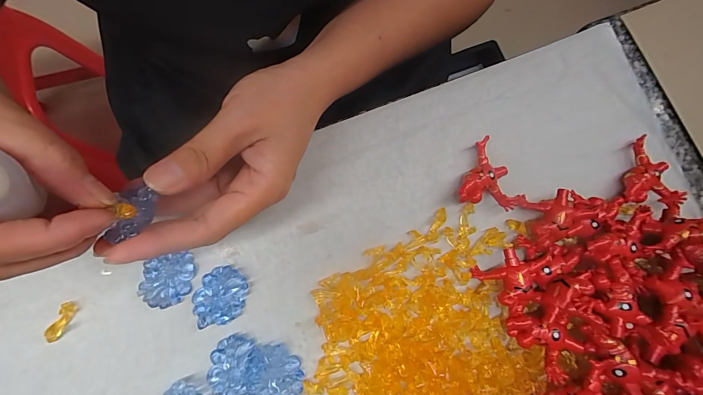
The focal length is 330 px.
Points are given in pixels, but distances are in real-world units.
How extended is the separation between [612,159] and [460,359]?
0.177 meters

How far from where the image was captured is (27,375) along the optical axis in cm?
19.5

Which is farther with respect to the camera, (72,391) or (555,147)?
(555,147)

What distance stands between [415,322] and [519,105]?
0.565 feet

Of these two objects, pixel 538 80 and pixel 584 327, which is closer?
pixel 584 327

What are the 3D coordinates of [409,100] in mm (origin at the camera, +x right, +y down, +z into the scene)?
(41, -69, 236)

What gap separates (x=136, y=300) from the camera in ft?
0.678

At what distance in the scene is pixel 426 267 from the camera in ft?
0.710

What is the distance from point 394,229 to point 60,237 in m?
0.167

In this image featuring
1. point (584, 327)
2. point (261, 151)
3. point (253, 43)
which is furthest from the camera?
point (253, 43)

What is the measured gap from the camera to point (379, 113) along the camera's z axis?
0.234 meters

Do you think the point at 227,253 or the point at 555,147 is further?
the point at 555,147

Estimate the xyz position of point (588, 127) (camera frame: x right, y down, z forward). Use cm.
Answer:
(17.1, -5.1, 24.1)

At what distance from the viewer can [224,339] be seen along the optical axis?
0.670ft

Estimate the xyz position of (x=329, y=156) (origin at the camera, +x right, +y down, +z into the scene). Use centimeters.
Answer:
(-1.5, -2.8, 22.7)

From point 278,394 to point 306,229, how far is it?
9.8cm

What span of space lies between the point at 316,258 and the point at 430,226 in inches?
3.09

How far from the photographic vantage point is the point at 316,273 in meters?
0.215

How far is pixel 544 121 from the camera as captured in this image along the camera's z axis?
244 millimetres

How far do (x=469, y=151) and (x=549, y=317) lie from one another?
11.3cm

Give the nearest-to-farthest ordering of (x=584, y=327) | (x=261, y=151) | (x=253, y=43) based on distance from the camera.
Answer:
1. (x=261, y=151)
2. (x=584, y=327)
3. (x=253, y=43)

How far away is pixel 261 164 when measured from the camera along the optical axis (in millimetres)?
167

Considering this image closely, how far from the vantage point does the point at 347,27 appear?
21.3 centimetres
